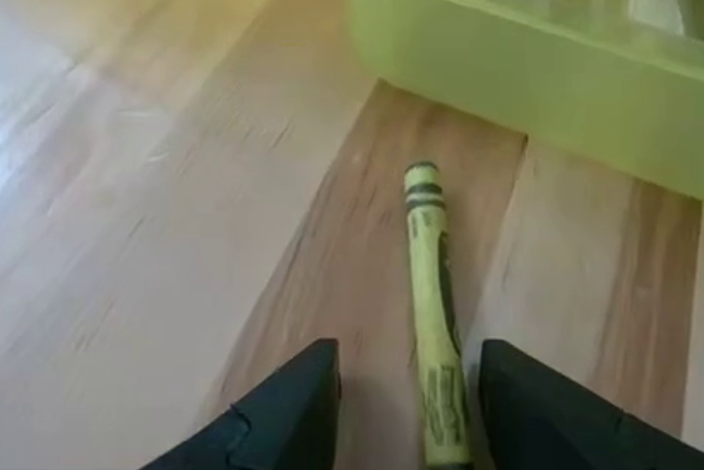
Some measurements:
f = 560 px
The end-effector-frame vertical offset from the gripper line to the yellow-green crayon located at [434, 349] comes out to 0.3 inches up.
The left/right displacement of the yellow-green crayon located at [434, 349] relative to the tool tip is 0.1 inches right.
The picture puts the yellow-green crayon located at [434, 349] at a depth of 3.9 inches.
